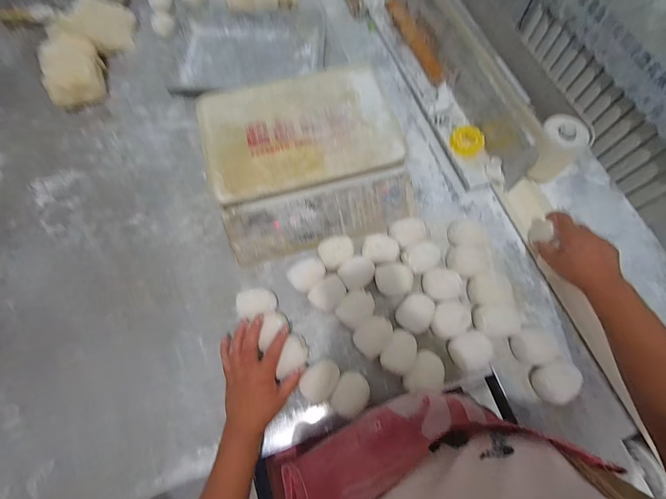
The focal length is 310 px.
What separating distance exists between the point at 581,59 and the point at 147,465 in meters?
1.734

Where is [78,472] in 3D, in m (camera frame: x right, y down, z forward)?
(-0.387, 0.339, 0.474)

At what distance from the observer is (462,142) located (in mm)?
630

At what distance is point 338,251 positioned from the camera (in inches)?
20.75

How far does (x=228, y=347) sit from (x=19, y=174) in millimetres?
594

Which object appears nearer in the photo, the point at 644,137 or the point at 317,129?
the point at 317,129

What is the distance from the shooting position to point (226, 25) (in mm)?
760

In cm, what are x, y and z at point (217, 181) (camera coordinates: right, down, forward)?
(-19.0, -11.1, 51.1)

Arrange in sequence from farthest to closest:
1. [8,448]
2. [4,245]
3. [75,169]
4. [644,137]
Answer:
[644,137]
[75,169]
[4,245]
[8,448]

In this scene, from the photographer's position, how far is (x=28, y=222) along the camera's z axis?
0.601m

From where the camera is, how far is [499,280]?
1.788 feet

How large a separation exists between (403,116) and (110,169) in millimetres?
629

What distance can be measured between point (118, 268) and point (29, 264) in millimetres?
159

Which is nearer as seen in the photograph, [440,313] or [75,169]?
[440,313]

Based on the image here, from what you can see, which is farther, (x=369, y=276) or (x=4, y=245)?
(x=4, y=245)

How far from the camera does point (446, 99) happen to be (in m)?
0.673

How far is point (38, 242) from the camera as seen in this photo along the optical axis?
1.913ft

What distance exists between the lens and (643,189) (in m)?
1.131

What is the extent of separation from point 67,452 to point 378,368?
0.491 metres

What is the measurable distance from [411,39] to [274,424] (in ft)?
2.810

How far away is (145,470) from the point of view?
467mm

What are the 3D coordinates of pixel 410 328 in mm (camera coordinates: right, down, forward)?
(124, 126, 496)

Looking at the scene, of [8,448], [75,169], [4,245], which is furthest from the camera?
[75,169]
